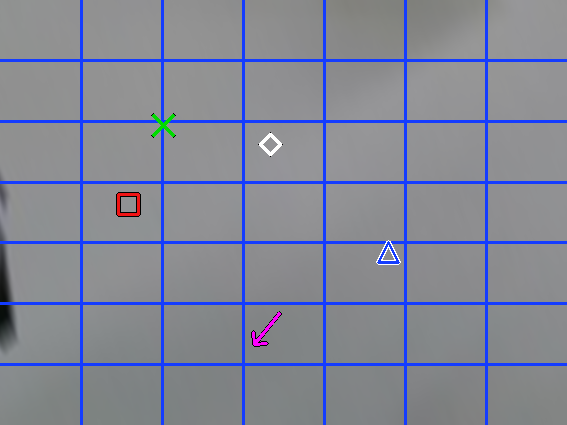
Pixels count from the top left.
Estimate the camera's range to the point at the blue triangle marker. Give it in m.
approximately 0.227 metres

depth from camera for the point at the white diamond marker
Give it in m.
approximately 0.254 metres

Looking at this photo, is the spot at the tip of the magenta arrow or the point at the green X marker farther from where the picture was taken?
the point at the green X marker

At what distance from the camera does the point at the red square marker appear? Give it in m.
approximately 0.243 metres

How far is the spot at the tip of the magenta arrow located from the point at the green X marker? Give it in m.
approximately 0.096 metres

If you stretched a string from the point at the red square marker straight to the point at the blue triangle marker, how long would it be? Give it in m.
approximately 0.092 metres

